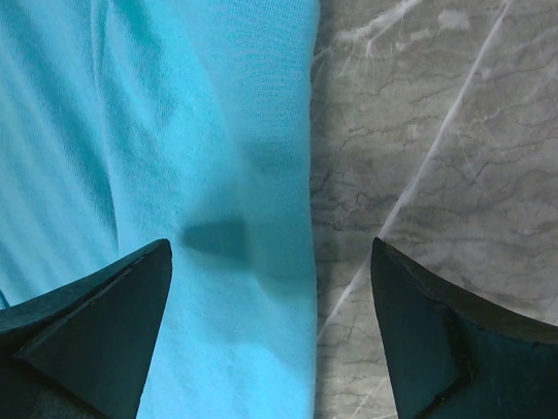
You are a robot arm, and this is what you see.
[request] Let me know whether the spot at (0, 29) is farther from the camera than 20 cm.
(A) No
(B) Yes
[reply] A
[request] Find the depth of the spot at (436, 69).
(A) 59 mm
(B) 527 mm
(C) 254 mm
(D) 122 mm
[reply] D
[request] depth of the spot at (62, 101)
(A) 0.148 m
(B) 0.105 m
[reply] A
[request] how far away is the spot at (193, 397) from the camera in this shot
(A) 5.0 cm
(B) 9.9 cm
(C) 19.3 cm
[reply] C
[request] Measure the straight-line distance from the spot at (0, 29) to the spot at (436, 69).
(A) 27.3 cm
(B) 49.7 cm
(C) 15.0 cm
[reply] C
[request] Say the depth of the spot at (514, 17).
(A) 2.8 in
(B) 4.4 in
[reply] B
